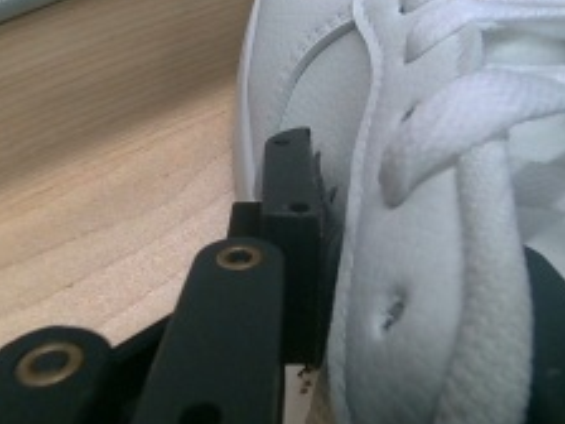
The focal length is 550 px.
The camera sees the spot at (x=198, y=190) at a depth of 16.2 centimeters.
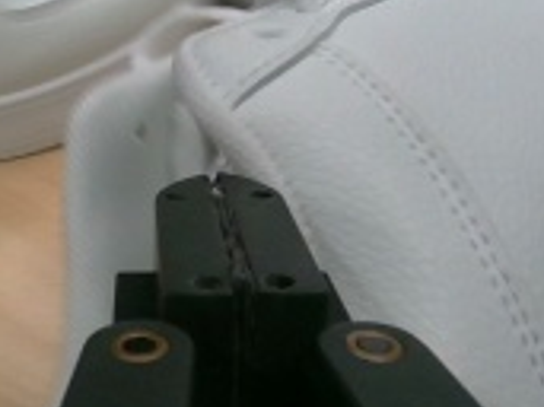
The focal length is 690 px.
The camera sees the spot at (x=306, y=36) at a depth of 15.8 centimeters.
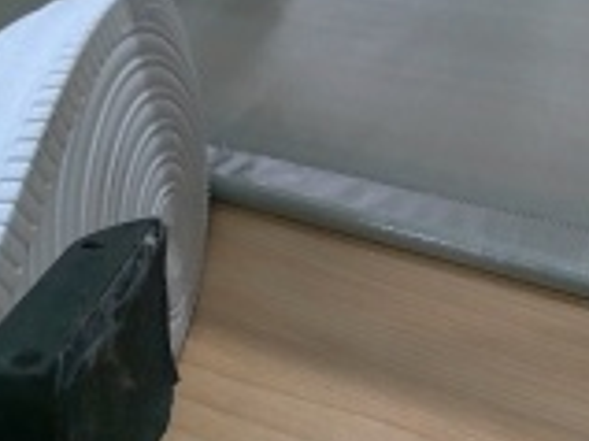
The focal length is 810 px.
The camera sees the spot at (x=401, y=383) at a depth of 24.0 centimeters.
